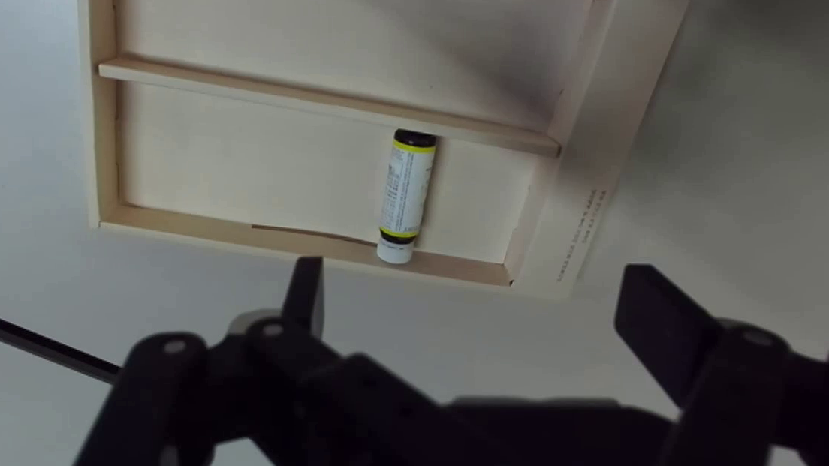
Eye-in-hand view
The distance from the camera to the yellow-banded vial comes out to 0.305 m.
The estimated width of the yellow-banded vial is 0.024 m.
